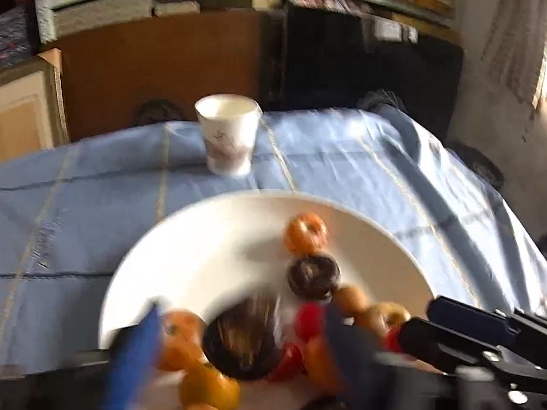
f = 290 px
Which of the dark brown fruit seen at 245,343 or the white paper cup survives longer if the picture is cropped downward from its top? the dark brown fruit
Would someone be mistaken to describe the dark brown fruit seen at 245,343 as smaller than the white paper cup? no
